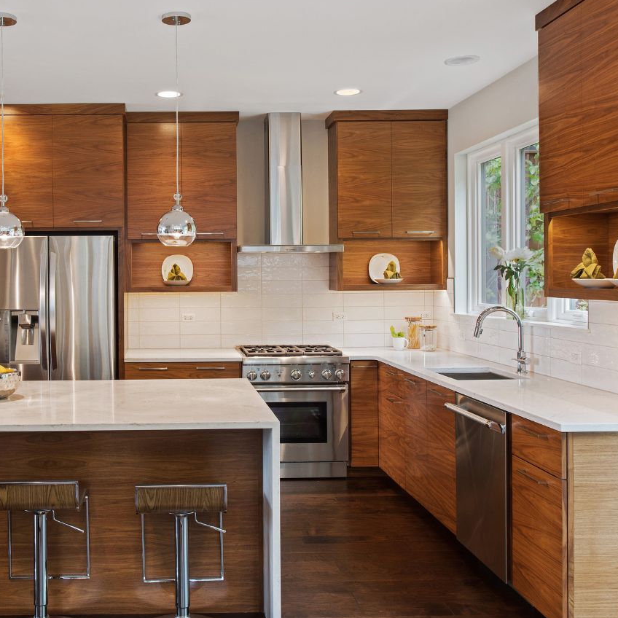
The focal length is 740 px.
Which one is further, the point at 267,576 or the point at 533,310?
the point at 533,310

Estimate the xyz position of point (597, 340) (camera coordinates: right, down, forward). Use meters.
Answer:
(1.34, 0.15, 3.45)

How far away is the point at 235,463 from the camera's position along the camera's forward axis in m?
3.14

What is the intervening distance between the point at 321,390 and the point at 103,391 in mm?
1972

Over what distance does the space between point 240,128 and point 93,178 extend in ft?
4.04

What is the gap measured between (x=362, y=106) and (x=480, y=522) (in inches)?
118

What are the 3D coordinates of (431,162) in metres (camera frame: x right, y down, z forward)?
(0.89, -1.07, 5.37)

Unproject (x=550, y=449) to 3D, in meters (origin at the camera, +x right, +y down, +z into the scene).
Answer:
(0.88, 0.51, 2.73)

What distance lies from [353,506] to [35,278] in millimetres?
2567

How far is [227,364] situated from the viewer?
5.08 metres

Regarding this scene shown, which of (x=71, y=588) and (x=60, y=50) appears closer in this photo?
(x=71, y=588)

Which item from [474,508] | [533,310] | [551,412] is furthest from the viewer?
[533,310]

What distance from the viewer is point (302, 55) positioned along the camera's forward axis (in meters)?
3.88

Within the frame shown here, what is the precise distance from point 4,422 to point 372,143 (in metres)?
3.47

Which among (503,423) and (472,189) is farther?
(472,189)

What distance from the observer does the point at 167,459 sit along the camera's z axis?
3.11 metres

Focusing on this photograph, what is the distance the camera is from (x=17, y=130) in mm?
4950

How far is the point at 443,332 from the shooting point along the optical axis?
18.2 ft

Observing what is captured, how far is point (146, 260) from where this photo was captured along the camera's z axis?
5.52 metres

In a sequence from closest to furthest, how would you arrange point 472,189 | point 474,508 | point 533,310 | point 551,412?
point 551,412 → point 474,508 → point 533,310 → point 472,189

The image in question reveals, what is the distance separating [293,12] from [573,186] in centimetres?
143

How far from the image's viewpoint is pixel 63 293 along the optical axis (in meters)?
4.92

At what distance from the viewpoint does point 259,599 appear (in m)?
3.16
